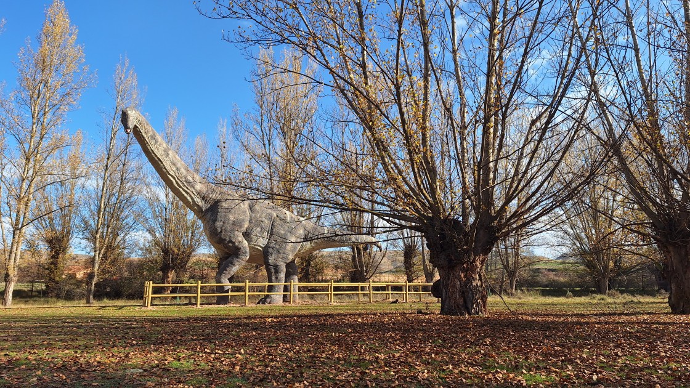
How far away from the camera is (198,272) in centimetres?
2948

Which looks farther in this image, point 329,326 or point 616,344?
point 329,326

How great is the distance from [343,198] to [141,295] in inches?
851

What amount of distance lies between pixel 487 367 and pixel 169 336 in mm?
5374

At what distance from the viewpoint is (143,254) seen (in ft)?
91.1

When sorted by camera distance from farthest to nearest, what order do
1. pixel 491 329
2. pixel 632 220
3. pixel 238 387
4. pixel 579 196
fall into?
pixel 632 220 > pixel 579 196 > pixel 491 329 > pixel 238 387

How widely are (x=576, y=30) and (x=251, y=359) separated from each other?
744 cm

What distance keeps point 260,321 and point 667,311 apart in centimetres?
1084

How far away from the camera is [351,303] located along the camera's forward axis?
18859 mm

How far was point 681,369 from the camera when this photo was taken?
493 centimetres

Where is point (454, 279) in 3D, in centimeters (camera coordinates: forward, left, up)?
(976, -241, -188)

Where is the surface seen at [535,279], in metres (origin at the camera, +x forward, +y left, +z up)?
(32.31, -13.83, -6.23)

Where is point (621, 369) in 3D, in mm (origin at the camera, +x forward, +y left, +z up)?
(4977, -3086, -1958)

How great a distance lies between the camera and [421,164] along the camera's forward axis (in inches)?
340

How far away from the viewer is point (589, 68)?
8.20 metres

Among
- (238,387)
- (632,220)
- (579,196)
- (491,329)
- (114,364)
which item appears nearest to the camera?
(238,387)

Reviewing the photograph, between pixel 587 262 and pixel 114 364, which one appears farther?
pixel 587 262

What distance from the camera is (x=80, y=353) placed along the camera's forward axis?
20.0ft

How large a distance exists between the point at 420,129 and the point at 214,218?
10353mm

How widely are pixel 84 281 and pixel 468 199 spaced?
25.4 meters

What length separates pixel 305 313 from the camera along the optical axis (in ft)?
41.6

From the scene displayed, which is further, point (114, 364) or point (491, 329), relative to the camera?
point (491, 329)

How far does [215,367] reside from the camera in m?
5.20
